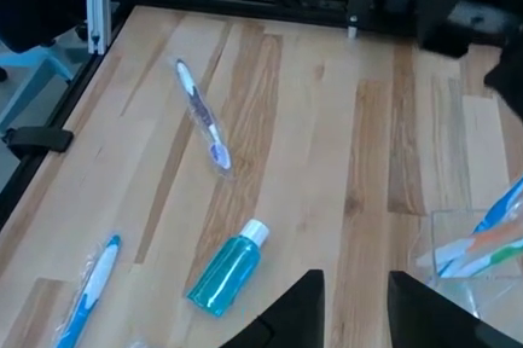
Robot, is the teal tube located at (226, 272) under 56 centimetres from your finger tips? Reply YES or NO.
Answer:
YES.
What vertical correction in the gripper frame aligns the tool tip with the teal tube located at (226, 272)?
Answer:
Down by 10.6 centimetres.
